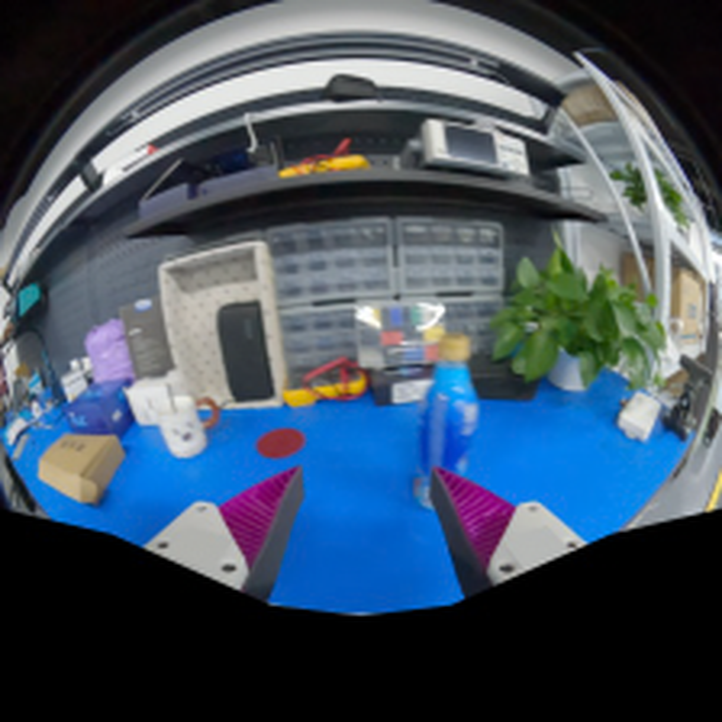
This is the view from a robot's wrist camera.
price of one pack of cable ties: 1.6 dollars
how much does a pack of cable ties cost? 1.6 dollars
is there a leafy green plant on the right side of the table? yes, there's a leafy green plant on the right.
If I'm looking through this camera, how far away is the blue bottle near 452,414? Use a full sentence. The range from the camera to the blue bottle near 452,414 is 0.277 m.
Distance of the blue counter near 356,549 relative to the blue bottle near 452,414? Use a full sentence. The straight-line distance between the blue bottle near 452,414 and the blue counter near 356,549 is 0.206 m.
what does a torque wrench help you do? it helps you tighten a bolt or nut to a specific torque.
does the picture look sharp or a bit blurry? it's a bit blurry, with soft details throughout.
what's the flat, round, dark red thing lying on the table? it's a flat red disc that looks like a coaster.
